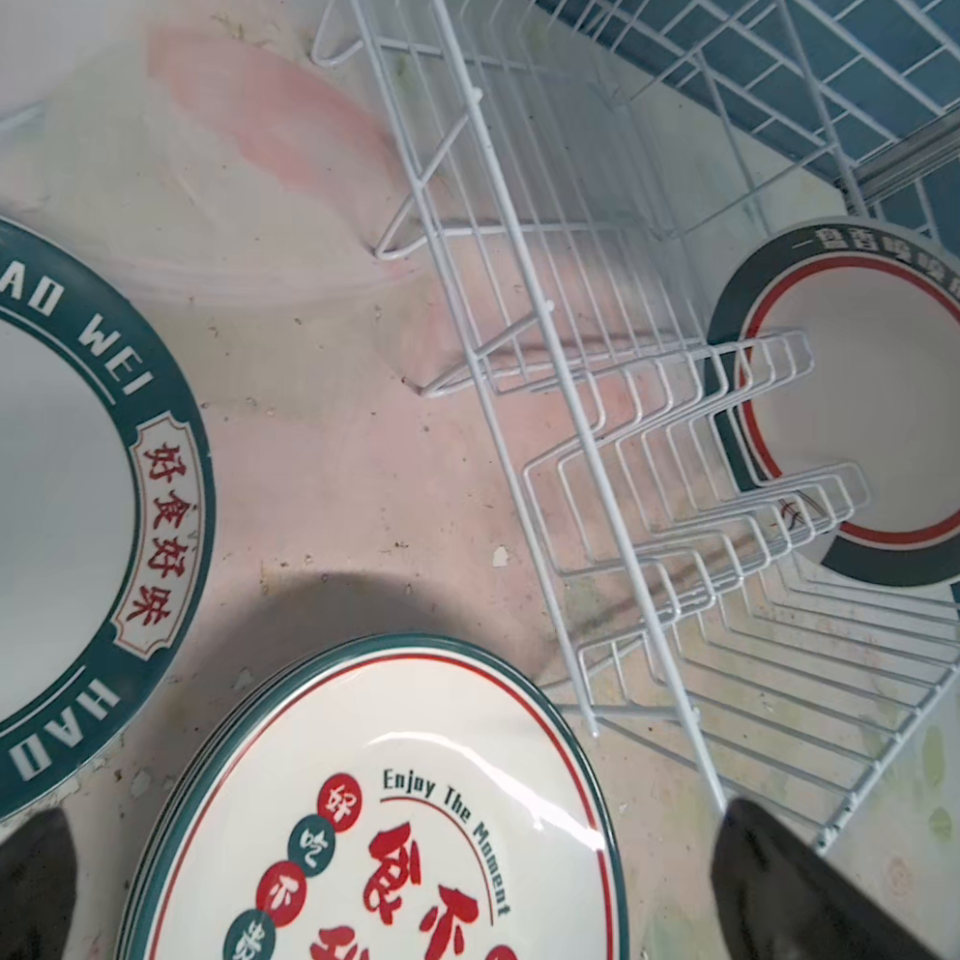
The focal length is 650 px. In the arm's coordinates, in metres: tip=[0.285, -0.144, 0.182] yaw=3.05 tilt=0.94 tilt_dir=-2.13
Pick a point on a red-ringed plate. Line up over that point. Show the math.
Red-ringed plate: pixel (915, 424)
Where the gripper would land: (126, 760)
Error right in the image ≈ 0.358 m
Error up in the image ≈ 0.148 m
Image right, in the arm's axes = (cos(yaw), sin(yaw)) = (cos(3.05), sin(3.05)) = (-0.996, 0.091)
Image up, in the arm's axes = (-sin(yaw), cos(yaw)) = (-0.091, -0.996)
Move = error right × image right + error up × image up = 0.358 × (-0.996, 0.091) + 0.148 × (-0.091, -0.996) = (-0.370, -0.115) m
Goal = tip + move = (0.285, -0.144) + (-0.370, -0.115) = (-0.085, -0.259) m
Distance to move = √((-0.370)² + (-0.115)²) = 0.387 m
Lined up to begin with (within 0.02 m)? 0.387 ≥ 0.02, so no
